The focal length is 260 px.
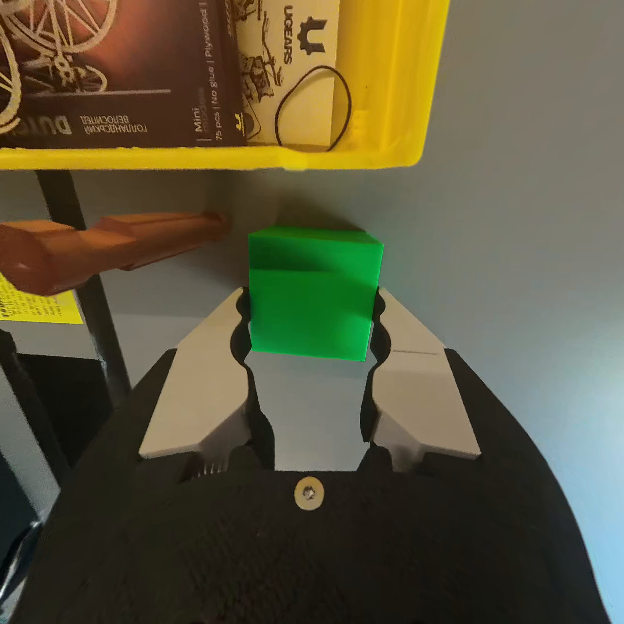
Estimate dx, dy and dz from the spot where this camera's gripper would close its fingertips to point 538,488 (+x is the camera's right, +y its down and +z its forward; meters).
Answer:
(0.047, 0.050, -0.099)

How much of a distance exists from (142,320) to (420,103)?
0.23 meters

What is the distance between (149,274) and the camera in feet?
0.65

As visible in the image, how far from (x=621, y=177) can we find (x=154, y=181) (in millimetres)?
279

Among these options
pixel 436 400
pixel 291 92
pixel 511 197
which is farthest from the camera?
pixel 511 197

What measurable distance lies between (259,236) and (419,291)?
0.12 m

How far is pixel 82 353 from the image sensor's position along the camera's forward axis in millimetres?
232

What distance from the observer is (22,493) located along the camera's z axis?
31.9 cm

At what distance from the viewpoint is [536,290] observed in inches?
6.87

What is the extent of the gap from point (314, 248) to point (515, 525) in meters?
0.11

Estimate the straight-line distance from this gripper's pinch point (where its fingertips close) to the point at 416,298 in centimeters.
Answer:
8.1

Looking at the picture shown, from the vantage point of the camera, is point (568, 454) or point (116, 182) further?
point (568, 454)

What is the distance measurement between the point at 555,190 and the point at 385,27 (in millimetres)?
135

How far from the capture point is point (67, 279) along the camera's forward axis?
76 millimetres

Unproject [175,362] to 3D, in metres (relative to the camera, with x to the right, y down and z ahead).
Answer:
(-0.045, 0.016, 0.086)

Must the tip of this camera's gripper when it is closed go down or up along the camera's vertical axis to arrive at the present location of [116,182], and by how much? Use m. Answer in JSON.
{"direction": "up", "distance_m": 0.073}

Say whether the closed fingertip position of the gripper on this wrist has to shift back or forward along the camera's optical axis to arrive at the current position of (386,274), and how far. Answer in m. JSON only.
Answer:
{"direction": "forward", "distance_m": 0.028}

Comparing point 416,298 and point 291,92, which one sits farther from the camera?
point 416,298

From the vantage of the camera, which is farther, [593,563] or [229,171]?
[593,563]

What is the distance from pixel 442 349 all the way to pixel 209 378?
3.05 inches

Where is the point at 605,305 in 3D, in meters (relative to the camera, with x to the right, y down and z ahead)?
(0.195, -0.005, 0.174)

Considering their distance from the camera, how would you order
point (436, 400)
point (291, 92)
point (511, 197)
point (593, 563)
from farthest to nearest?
point (593, 563) > point (511, 197) > point (291, 92) > point (436, 400)

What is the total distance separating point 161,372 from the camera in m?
0.08

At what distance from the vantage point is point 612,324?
178 mm

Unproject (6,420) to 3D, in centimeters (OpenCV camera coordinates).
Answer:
(-32.1, 11.4, 27.5)

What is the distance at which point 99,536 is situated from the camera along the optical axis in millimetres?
48

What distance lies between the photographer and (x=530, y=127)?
143mm
